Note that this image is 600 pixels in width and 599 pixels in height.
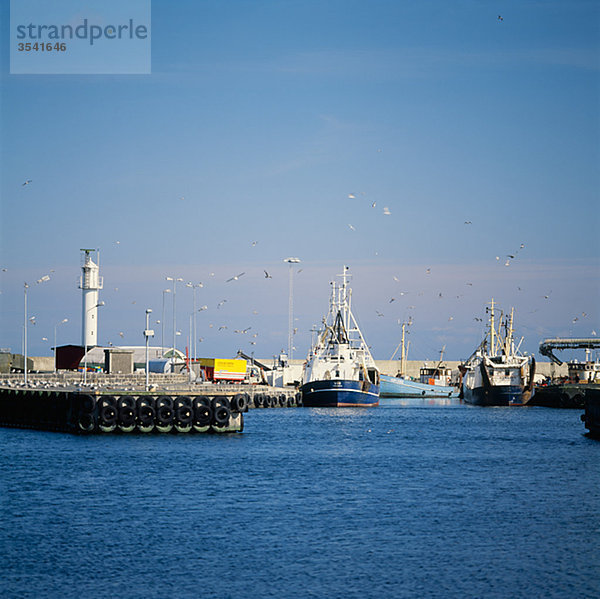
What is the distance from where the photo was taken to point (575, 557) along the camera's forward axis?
2933cm

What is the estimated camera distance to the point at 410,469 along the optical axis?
5028 cm

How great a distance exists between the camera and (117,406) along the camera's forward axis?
209ft

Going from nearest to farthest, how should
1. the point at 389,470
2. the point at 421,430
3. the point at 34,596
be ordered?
the point at 34,596 < the point at 389,470 < the point at 421,430

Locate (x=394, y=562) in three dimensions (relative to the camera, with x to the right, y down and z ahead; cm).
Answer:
(303, 843, 2853)

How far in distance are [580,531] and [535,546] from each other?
354cm

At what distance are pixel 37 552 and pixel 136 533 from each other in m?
4.03

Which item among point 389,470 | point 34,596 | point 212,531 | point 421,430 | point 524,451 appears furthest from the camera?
point 421,430

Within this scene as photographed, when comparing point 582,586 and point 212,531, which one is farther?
point 212,531

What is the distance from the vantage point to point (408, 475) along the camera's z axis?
47.8 metres

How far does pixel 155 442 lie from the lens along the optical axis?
59875 mm

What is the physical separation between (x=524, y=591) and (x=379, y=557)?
17.5 ft

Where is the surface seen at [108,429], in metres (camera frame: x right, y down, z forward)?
(-13.69, 9.30, 63.69)

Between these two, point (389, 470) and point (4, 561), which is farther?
point (389, 470)

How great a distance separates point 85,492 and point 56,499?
2014mm

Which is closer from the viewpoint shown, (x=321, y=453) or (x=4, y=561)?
(x=4, y=561)

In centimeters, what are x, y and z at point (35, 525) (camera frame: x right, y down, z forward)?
(-981, 838, 3303)

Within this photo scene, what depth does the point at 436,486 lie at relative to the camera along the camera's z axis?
43.9 meters

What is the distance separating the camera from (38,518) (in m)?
34.3

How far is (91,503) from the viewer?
37562mm

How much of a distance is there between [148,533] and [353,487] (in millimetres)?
13936

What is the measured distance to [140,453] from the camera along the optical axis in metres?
53.7

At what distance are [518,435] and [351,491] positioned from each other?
120ft
